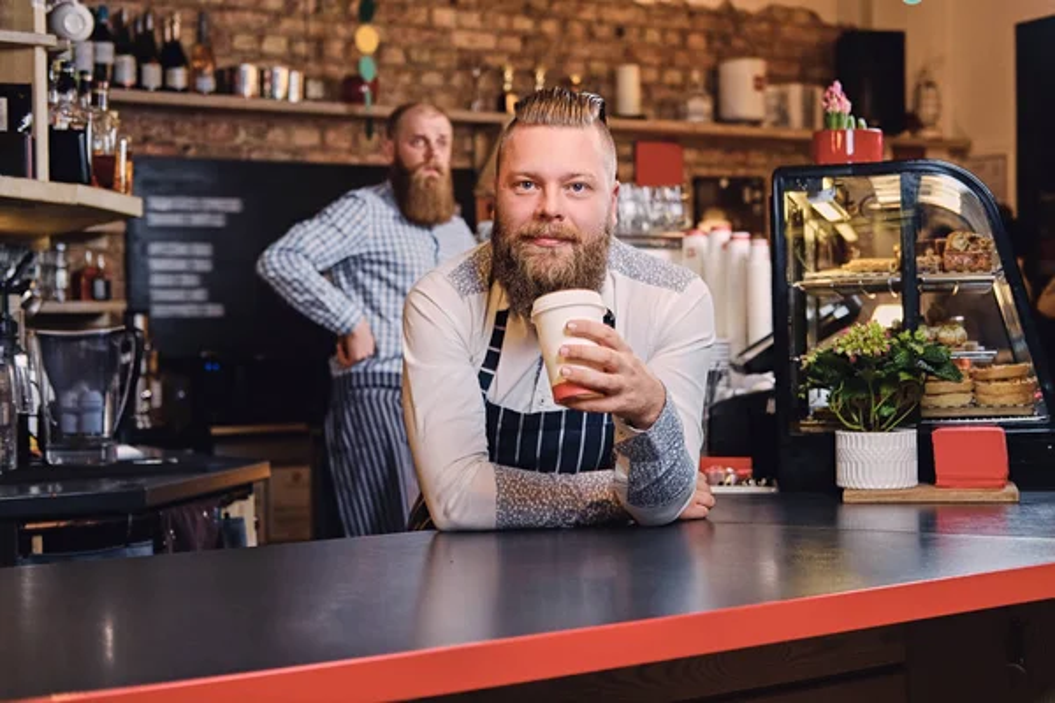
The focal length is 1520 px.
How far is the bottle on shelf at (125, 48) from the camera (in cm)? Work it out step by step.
Opposite edges: (125, 10), (125, 88)
True size ≈ 36.8 cm
Apparent size = 88 - 10 = 78 px
Distance from the camera = focal length * true size / apparent size = 1520 * 36.8 / 78 = 717.1 cm
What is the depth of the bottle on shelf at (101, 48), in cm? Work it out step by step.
Opposite edges: (100, 5), (106, 81)
True size ≈ 35.2 cm
Apparent size = sqrt((106 - 100)^2 + (81 - 5)^2) = 76 px
Distance from the camera = focal length * true size / apparent size = 1520 * 35.2 / 76 = 704.0 cm
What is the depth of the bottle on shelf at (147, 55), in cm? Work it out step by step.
Opposite edges: (146, 10), (152, 91)
True size ≈ 38.6 cm
Apparent size = sqrt((152 - 146)^2 + (91 - 10)^2) = 81 px
Distance from the camera = focal length * true size / apparent size = 1520 * 38.6 / 81 = 724.3 cm
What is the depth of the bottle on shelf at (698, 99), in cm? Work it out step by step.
Opposite edges: (698, 69), (698, 123)
True size ≈ 29.9 cm
Apparent size = 123 - 69 = 54 px
Distance from the camera = focal length * true size / apparent size = 1520 * 29.9 / 54 = 841.6 cm
